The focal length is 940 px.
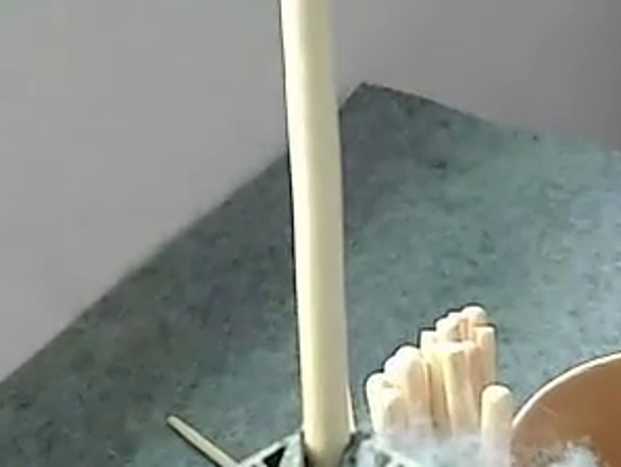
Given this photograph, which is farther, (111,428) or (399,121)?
(399,121)

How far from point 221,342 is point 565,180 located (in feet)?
0.75

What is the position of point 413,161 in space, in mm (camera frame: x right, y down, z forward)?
(66, -46, 601)

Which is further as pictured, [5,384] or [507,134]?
[507,134]

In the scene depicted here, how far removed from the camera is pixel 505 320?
1.560ft

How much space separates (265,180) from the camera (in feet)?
2.01

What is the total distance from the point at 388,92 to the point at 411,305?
224mm

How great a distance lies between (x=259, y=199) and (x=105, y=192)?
0.351 ft

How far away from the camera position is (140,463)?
1.450 feet

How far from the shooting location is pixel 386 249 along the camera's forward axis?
0.54 meters

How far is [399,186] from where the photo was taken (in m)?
0.58

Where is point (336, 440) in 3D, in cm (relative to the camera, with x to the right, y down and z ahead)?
(0.4, 3.0, 13.5)

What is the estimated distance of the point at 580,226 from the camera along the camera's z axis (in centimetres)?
52.5

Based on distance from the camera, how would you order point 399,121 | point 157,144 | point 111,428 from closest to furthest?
point 111,428 < point 157,144 < point 399,121

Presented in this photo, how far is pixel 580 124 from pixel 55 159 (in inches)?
26.08

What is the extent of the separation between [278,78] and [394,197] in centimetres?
11.0

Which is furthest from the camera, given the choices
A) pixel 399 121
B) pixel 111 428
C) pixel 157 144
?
pixel 399 121

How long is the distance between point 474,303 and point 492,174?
0.12 metres

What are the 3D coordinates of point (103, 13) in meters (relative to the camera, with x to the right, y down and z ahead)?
(-0.104, -0.110, 0.496)

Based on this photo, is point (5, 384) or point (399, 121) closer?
point (5, 384)

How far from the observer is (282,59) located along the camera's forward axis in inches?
23.96

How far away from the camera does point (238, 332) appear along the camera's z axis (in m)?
0.50

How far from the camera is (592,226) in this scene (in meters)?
0.52
